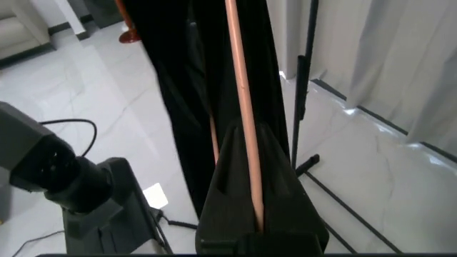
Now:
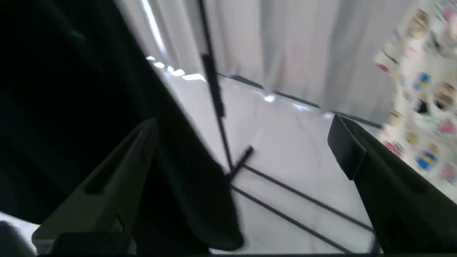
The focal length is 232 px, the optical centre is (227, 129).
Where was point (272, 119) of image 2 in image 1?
[347, 133]
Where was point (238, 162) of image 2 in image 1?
[302, 168]
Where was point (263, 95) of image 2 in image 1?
[343, 106]
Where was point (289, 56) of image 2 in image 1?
[386, 72]
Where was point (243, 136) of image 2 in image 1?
[311, 144]
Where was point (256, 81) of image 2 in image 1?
[340, 90]
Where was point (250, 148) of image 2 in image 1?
[317, 157]
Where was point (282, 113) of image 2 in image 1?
[360, 130]
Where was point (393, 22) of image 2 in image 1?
out of view
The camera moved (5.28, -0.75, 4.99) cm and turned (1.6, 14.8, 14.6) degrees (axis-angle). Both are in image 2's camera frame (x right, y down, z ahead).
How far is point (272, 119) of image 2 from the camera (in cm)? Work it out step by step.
In image 1: (347, 133)
Lens distortion: small
Without the rotation = (347, 133) rotated by (-1.6, -14.8, -14.6) degrees = (277, 118)
Parallax in x = 277 - 272 = 5 px, too small to triangulate
Estimated depth ≈ 151.0 cm
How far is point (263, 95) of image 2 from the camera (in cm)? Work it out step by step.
In image 1: (343, 106)
Lens distortion: small
Without the rotation = (343, 106) rotated by (-1.6, -14.8, -14.6) degrees = (268, 95)
Parallax in x = 268 - 263 = 5 px, too small to triangulate
Estimated depth ≈ 166.3 cm
